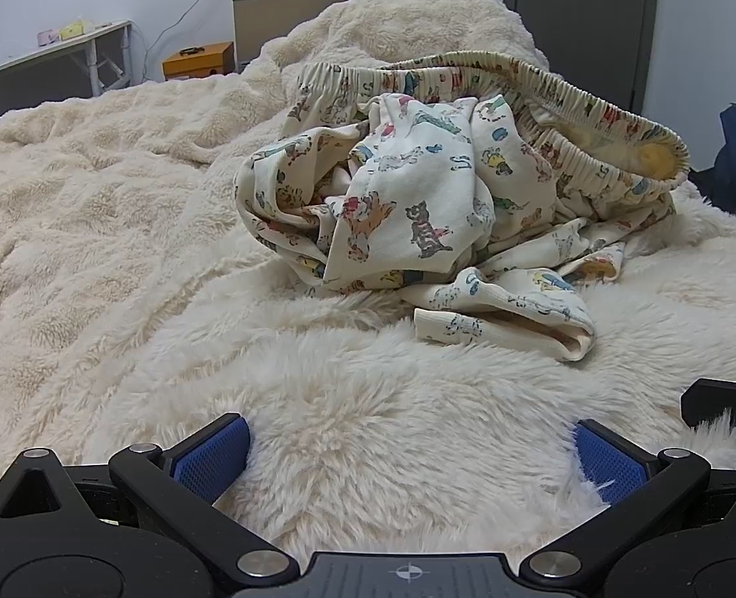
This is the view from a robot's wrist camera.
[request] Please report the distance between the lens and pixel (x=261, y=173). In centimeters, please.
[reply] Approximately 21.2 cm
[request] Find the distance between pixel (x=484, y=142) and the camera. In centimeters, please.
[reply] Approximately 21.1 cm
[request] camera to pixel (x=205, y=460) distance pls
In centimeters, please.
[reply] Approximately 11.1 cm
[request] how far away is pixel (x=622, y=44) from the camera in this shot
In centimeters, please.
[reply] Approximately 180.7 cm
